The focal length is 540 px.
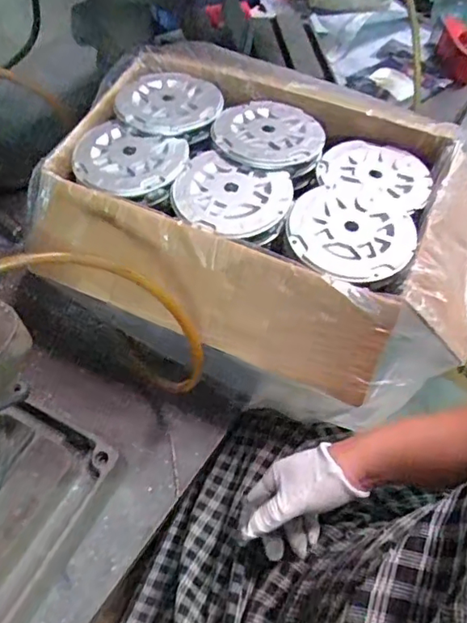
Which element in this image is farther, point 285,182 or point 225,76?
point 225,76

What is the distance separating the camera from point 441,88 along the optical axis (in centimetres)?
102.7

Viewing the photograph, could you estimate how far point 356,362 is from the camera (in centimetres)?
56.1

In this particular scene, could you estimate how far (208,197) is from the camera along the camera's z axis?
627 mm

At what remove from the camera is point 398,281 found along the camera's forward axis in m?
0.557

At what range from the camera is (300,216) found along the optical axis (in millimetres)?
598

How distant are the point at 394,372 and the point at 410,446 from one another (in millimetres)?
98

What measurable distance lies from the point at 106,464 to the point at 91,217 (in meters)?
0.285

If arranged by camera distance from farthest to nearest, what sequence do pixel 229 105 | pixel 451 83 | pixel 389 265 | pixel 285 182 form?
pixel 451 83
pixel 229 105
pixel 285 182
pixel 389 265

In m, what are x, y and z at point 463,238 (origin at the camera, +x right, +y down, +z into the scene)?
(0.263, -0.083, 0.628)

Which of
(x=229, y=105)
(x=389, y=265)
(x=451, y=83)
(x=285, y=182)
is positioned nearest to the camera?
(x=389, y=265)

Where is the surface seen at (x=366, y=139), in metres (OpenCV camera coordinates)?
(0.165, -0.213, 0.682)

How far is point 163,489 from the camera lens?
644mm

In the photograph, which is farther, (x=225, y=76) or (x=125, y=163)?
(x=225, y=76)

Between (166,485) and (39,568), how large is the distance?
0.164 metres

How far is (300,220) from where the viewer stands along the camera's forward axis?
59.6cm

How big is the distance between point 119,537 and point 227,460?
0.546ft

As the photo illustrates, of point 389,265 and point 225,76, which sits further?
point 225,76

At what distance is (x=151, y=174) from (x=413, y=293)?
32.3cm

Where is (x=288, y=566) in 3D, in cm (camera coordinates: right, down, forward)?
(5.5, 25.8, 54.0)

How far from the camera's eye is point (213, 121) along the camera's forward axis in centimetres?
68.2

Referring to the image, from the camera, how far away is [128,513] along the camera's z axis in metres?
0.630

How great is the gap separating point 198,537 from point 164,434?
0.430 ft
